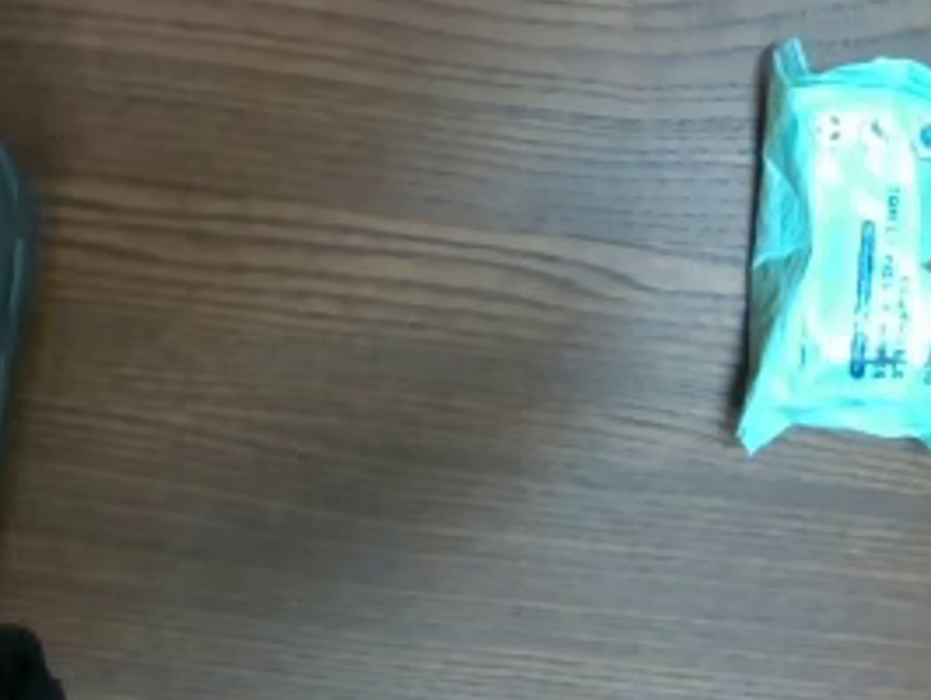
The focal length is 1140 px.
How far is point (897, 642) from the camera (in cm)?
38.9
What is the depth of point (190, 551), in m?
0.362
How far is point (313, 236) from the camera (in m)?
0.360
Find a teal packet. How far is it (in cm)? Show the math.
Pixel: (887, 124)
Endpoints: (853, 430), (899, 62)
Size in pixels = √((899 − 853)² + (430 − 62)²) = 371 px
Physical size ≈ 11.7 cm
Depth = focal length × physical size ÷ size in pixels = 1140 × 11.7 ÷ 371 = 36.0 cm
